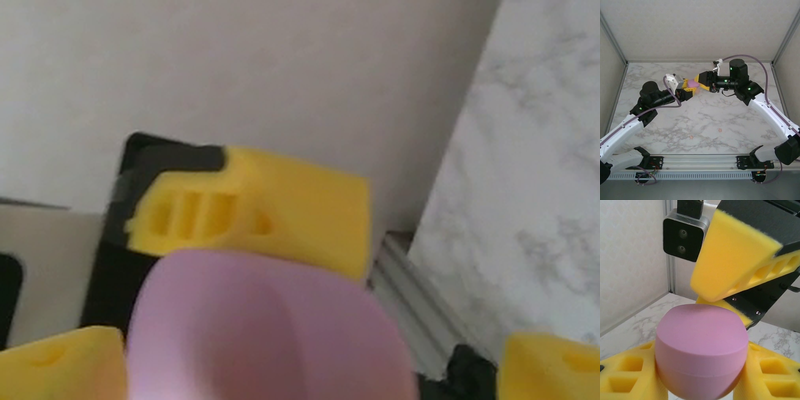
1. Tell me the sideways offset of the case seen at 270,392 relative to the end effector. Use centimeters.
left 0.6cm
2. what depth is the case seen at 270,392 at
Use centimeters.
8.5cm
